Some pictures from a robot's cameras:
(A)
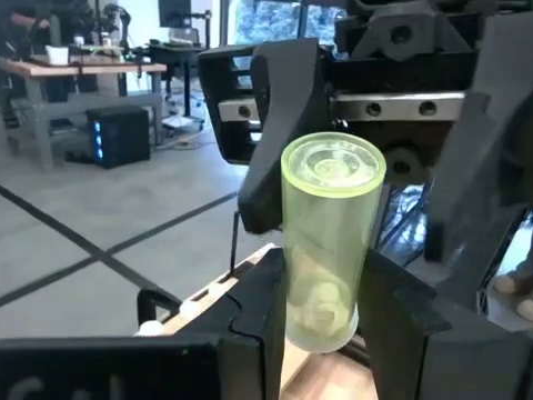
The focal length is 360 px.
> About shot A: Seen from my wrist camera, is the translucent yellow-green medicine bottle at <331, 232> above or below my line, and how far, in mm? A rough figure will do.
Up: 21 millimetres.
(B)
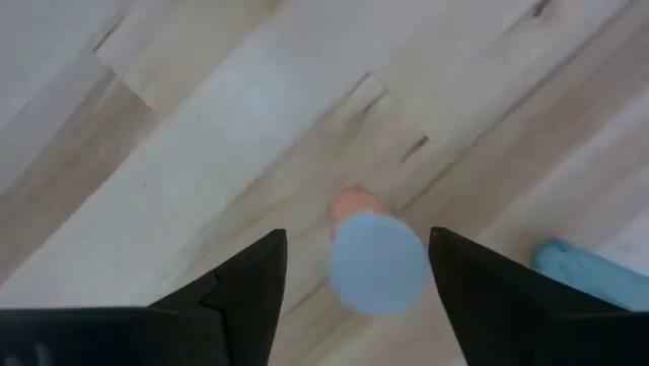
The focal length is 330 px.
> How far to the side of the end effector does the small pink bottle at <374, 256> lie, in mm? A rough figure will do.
Right: 2 millimetres.
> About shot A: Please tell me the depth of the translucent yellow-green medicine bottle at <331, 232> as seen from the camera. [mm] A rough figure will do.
Approx. 82 millimetres.
